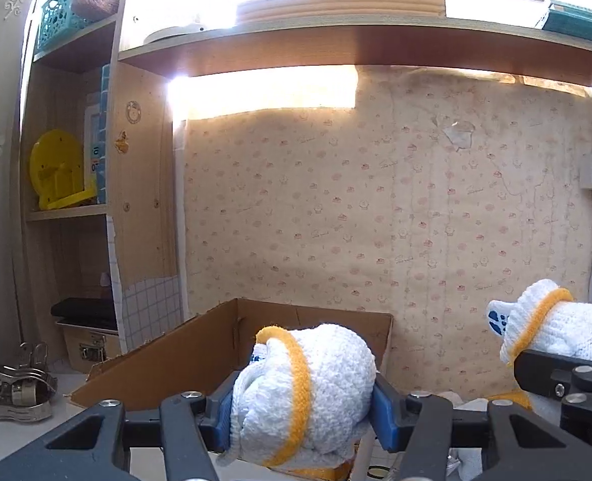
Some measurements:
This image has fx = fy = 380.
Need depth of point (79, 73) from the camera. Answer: 52.9 cm
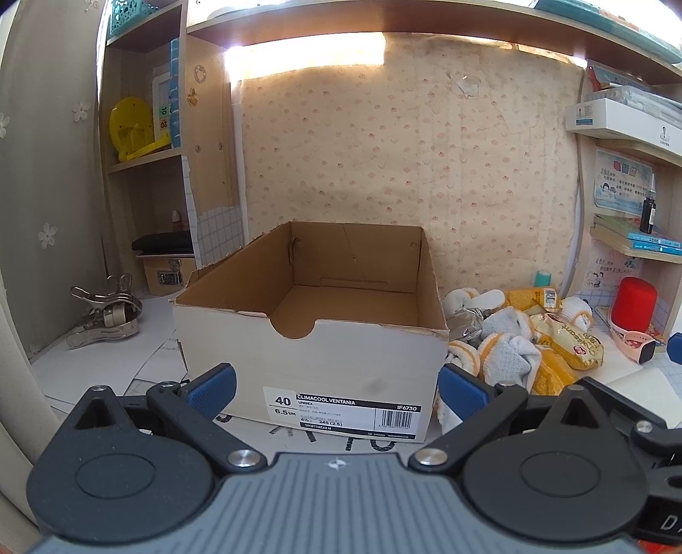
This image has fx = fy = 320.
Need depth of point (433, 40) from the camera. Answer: 34.6 cm
